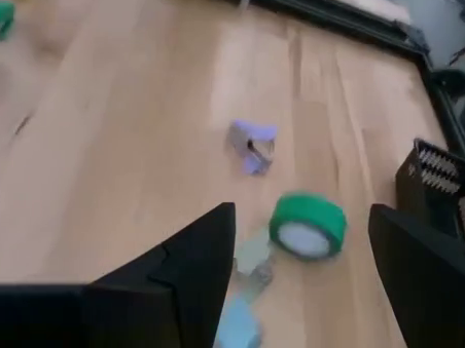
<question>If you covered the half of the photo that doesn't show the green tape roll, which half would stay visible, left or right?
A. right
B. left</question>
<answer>A</answer>
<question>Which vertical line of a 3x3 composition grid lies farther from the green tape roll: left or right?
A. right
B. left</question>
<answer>B</answer>
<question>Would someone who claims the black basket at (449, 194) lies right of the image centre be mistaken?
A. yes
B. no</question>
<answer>B</answer>
